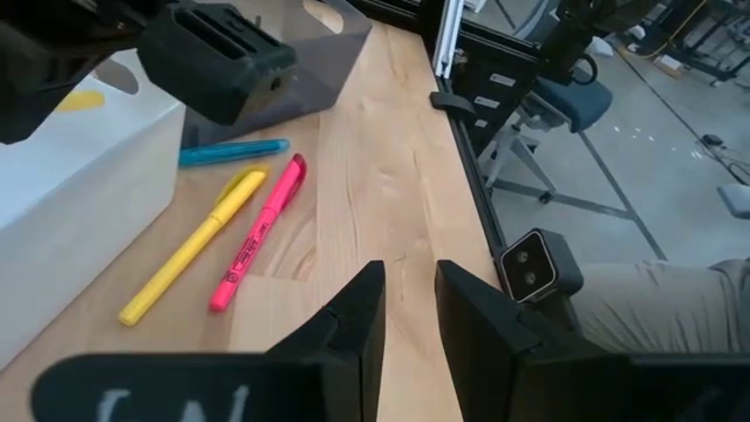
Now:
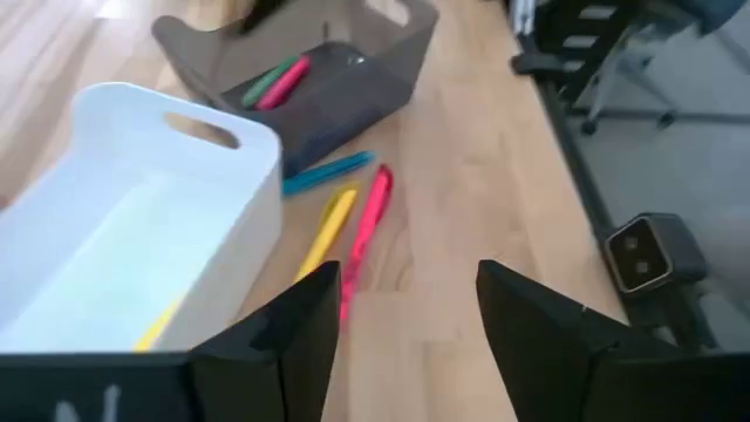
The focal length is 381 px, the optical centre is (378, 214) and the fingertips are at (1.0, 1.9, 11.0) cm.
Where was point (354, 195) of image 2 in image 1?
[262, 177]
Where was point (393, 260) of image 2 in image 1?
[294, 248]
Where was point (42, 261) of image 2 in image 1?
out of view
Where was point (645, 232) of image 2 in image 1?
[535, 246]
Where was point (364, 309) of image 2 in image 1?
[255, 293]
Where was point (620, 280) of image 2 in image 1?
[510, 291]
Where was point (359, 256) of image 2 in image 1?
[258, 237]
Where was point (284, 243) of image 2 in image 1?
[172, 212]
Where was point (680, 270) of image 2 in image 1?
[562, 279]
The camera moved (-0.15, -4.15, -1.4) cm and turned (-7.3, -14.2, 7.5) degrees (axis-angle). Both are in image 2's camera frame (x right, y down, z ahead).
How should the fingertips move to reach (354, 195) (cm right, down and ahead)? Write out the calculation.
Same point in image 1: (262, 177)
Lens distortion: small
Without the rotation = (262, 177) rotated by (7.3, 14.2, -7.5) degrees = (352, 139)
Shift in y = 139 - 195 = -56 px
Pixels from centre = 139 - 214 = -75 px
Depth = (focal length * move down - pixels from centre * move ahead) / shift = (381 * (-4.15) - (-75) * (-1.4)) / (-56) = (-1581.15 - 105) / (-56) = -1686.15 / (-56) = 30.1 cm
Right of the camera = (x - centre x) * depth / focal length = (354 - 378) * 30.1 / 381 = -1.9 cm
Down from the camera = (y - centre y) * depth / focal length = (195 - 214) * 30.1 / 381 = -1.5 cm
Offset = (right, down, depth) - fingertips = (-1.9, -1.5, 30.1) - (1.0, 1.9, 11.0) = (-2.9, -3.4, 19.1) cm
Between the fingers? no
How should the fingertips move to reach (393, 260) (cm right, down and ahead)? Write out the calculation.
Same point in image 1: (294, 248)
Lens distortion: small
Without the rotation = (294, 248) rotated by (7.3, 14.2, -7.5) degrees = (392, 203)
Shift in y = 203 - 260 = -57 px
Pixels from centre = 203 - 214 = -11 px
Depth = (focal length * move down - pixels from centre * move ahead) / shift = (381 * (-4.15) - (-11) * (-1.4)) / (-57) = (-1581.15 - 15.4) / (-57) = -1596.55 / (-57) = 28.0 cm
Right of the camera = (x - centre x) * depth / focal length = (393 - 378) * 28.0 / 381 = 1.1 cm
Down from the camera = (y - centre y) * depth / focal length = (260 - 214) * 28.0 / 381 = 3.4 cm
Offset = (right, down, depth) - fingertips = (1.1, 3.4, 28.0) - (1.0, 1.9, 11.0) = (0.1, 1.5, 17.0) cm
Between the fingers? no
